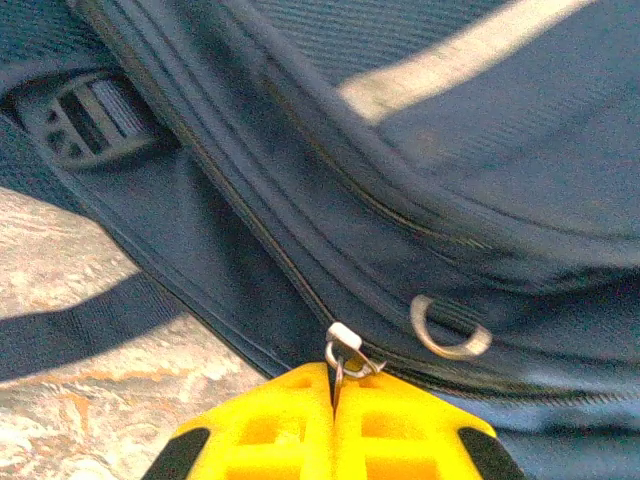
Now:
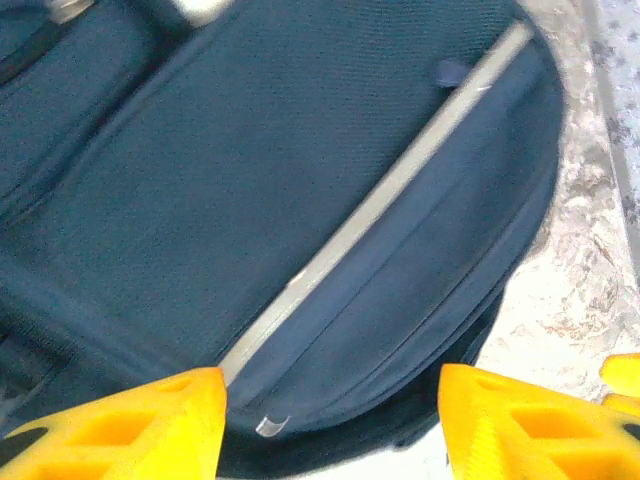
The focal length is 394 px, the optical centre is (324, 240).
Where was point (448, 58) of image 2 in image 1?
out of view
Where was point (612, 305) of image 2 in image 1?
out of view
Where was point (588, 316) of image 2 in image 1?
out of view
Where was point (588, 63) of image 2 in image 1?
out of view
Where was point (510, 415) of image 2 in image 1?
on the gripper
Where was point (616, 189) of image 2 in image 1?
out of view
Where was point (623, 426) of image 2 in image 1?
on the gripper
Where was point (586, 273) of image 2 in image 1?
out of view
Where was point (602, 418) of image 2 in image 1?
on the gripper
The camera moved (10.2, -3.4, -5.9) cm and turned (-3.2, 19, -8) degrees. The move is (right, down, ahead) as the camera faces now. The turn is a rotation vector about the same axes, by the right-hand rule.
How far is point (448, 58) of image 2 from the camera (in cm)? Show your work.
Same point in image 1: out of view, so can't triangulate
Depth by eye ≈ 19.1 cm
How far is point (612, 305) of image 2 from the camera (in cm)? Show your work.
Same point in image 1: out of view, so can't triangulate
Depth by eye ≈ 46.2 cm
